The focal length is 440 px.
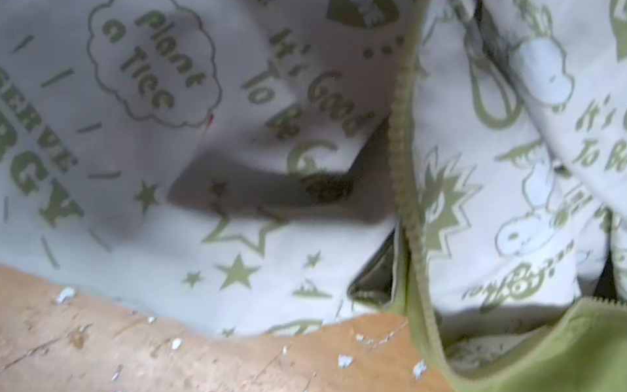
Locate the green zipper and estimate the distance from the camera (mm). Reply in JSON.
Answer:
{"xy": [405, 201], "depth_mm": 124}

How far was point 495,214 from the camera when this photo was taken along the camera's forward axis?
15.1 centimetres

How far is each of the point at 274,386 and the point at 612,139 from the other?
0.182 meters

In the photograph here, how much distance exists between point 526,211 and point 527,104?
3.7 cm

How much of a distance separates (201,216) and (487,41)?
0.108 meters

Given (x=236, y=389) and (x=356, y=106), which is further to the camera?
(x=236, y=389)

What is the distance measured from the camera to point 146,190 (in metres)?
0.136

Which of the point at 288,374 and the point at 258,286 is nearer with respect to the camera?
the point at 258,286

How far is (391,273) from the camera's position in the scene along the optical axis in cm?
15.8

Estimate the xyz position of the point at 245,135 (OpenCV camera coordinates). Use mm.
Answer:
(-21, -19, 149)

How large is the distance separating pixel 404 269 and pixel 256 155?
0.061 m

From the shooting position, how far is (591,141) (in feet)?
0.533

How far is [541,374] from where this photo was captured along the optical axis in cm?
18.9

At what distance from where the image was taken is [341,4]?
163 millimetres

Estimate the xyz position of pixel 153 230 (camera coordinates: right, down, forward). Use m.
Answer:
(-0.046, 0.010, 0.135)

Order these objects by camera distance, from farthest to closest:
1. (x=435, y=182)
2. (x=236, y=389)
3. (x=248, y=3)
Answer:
(x=236, y=389) > (x=248, y=3) > (x=435, y=182)

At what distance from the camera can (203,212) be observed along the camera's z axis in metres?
0.135

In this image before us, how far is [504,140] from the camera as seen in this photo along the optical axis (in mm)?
138
